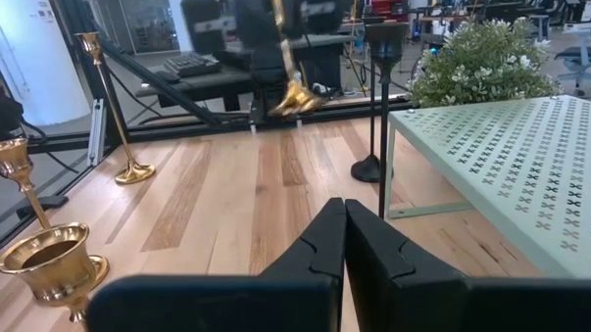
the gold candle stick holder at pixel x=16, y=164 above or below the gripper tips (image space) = above
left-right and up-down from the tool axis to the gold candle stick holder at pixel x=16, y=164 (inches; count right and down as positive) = -10.6, 1.8
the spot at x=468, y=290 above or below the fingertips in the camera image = below
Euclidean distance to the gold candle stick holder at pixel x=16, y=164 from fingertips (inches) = 12.5
